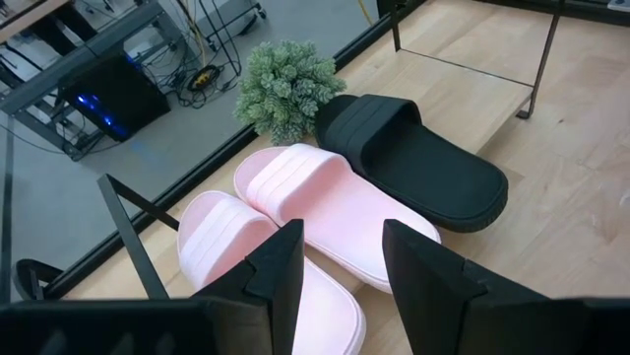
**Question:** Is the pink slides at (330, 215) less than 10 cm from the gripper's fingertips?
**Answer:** no

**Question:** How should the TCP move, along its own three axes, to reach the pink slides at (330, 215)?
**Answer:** right by 0.2 cm, down by 8.8 cm, forward by 19.4 cm

